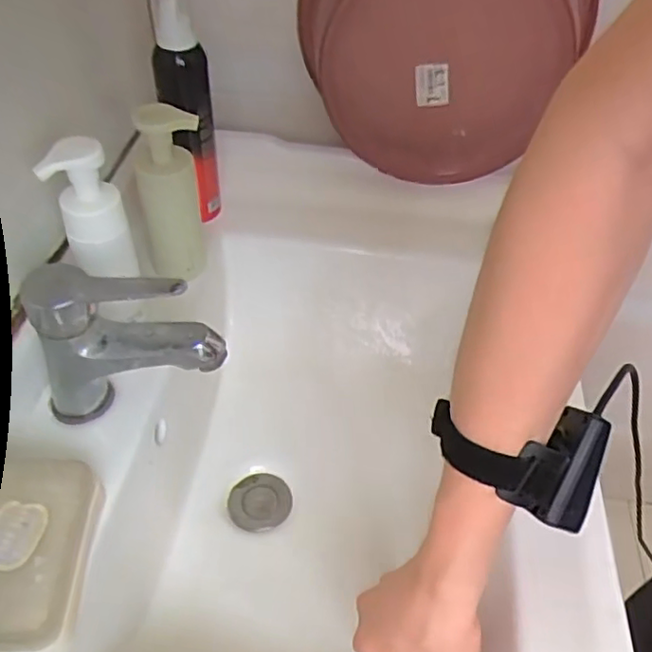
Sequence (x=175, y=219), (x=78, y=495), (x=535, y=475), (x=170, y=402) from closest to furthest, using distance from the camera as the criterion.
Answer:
(x=535, y=475) → (x=78, y=495) → (x=175, y=219) → (x=170, y=402)

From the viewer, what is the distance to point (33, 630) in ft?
1.142

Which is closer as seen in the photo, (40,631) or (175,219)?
(40,631)

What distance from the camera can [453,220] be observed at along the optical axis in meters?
0.709

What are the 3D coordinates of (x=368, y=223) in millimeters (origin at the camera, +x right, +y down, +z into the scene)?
(48, -117, 710)

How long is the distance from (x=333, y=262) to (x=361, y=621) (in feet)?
1.186

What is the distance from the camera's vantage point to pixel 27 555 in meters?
0.371

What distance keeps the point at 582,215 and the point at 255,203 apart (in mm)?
514

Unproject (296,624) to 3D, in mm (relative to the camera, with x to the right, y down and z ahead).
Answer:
(-23, 235, 489)

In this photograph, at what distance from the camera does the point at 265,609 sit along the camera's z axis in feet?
1.642

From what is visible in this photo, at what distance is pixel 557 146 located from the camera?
26.8 cm

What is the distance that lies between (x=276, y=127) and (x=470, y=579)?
2.094 ft

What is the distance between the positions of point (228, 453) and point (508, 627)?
12.95 inches

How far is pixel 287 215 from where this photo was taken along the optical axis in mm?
728

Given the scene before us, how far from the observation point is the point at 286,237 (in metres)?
0.666

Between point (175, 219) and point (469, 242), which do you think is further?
point (469, 242)

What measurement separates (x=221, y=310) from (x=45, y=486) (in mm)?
290

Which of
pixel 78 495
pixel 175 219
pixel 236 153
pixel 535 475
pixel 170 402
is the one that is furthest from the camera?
pixel 236 153

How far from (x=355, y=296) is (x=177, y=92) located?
26.8cm

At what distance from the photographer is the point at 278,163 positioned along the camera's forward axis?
706 mm

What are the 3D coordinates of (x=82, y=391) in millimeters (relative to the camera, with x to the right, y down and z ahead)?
(-182, 49, 467)

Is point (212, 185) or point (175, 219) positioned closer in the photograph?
point (175, 219)

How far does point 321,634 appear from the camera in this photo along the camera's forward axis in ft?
1.579
